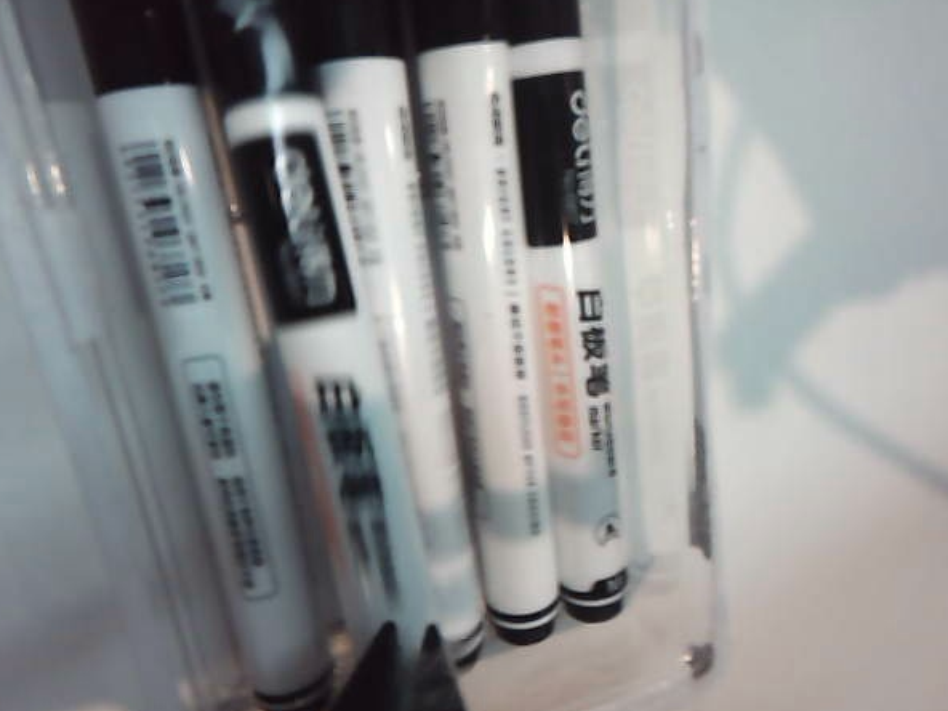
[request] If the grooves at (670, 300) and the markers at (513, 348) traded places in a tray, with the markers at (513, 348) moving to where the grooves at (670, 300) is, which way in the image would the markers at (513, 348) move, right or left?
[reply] right
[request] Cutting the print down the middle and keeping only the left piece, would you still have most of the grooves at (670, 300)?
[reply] no
